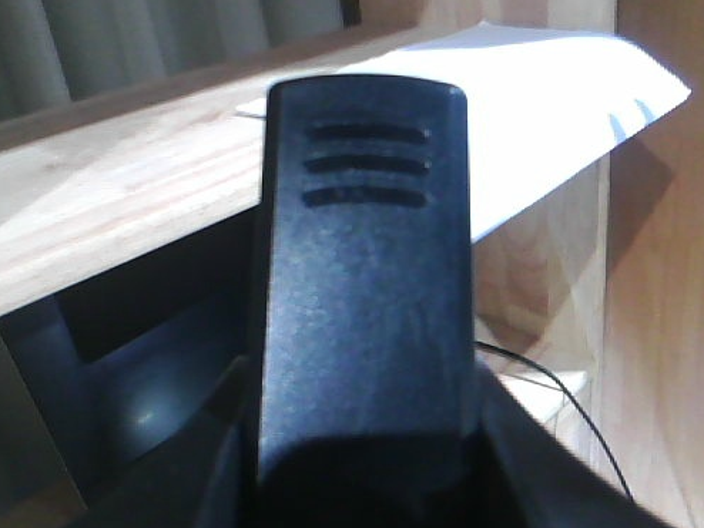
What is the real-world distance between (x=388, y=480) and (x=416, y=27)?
668 millimetres

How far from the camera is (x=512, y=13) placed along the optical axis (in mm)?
628

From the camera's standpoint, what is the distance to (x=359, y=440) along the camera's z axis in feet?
0.323

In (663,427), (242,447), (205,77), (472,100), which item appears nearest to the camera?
(242,447)

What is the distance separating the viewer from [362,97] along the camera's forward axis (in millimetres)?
105

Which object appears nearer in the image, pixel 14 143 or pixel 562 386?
pixel 14 143

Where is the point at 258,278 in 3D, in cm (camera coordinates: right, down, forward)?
(-1.3, 0.2, 10.2)

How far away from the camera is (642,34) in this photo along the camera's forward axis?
26.66 inches

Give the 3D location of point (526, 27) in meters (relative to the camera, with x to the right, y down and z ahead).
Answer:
(0.156, -0.212, 0.623)

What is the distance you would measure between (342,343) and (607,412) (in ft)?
2.978

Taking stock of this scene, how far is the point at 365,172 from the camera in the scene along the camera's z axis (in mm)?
104

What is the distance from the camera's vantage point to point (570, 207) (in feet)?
2.212

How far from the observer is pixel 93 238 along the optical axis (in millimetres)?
332

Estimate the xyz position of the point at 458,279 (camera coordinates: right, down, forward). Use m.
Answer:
(0.015, 0.002, 0.102)

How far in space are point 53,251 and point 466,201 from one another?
0.265 meters

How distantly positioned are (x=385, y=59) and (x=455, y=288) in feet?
1.657

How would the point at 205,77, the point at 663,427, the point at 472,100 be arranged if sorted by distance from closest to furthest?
the point at 472,100 < the point at 205,77 < the point at 663,427

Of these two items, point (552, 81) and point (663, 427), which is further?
point (663, 427)

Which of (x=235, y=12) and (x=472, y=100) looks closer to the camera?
(x=472, y=100)

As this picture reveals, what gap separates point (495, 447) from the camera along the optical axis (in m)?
0.094

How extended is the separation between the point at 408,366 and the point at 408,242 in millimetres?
18

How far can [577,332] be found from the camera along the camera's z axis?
737 mm
